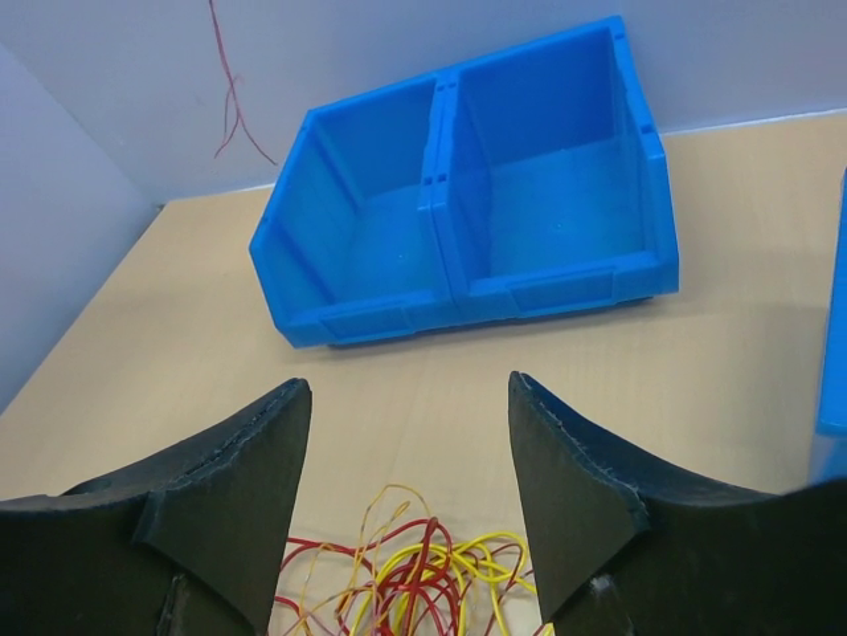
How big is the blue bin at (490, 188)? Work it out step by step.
Actual size ≈ 30.1 cm
Edges: (257, 271), (662, 148)
Size in the image = √((662 - 257)² + (271 - 148)²) = 423 px
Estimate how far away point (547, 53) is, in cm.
45.3
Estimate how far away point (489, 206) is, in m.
0.503
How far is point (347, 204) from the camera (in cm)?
56.3
